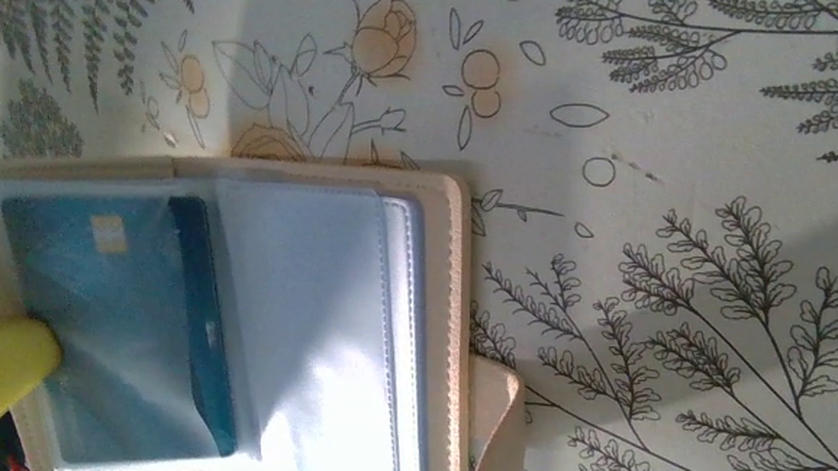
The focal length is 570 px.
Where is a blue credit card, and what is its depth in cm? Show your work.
Position in the image: (113, 270)
Edges: (57, 334), (219, 313)
Size in the image = √((219 - 57)² + (334 - 313)²) = 163 px
Actual size ≈ 4.9 cm
Depth = focal length · actual size / size in the image = 570 · 4.9 / 163 = 17.1 cm
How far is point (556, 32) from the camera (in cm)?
10.4
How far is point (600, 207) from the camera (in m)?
0.109
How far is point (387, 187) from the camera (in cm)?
12.8
